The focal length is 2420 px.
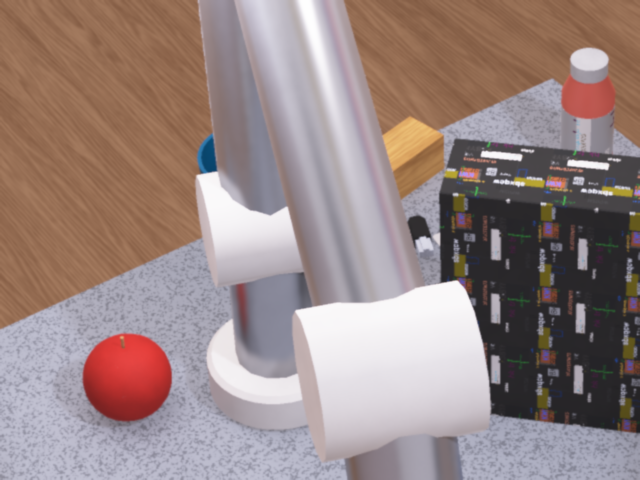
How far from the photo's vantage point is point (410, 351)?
122.8 centimetres

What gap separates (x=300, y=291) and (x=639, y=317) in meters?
0.242

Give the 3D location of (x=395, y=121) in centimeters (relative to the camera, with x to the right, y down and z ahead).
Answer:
(11.0, -17.3, 352.2)

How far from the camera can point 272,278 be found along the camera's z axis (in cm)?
171.1

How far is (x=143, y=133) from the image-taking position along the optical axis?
11.576ft

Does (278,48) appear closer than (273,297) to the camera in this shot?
Yes

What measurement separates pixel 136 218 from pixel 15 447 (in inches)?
63.45

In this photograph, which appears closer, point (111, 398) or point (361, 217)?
point (361, 217)

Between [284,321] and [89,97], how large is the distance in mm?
1906

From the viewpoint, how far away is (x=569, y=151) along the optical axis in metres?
1.681

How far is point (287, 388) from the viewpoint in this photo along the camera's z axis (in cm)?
176.8

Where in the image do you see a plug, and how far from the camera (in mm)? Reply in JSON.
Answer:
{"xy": [421, 236], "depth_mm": 1922}

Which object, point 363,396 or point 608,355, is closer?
point 363,396

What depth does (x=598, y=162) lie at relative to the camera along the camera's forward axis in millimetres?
1670

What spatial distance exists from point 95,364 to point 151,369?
0.041 metres

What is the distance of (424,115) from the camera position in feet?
11.580

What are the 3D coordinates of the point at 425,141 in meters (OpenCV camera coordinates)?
(0.086, -0.081, 1.975)

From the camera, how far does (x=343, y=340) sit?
1.228m
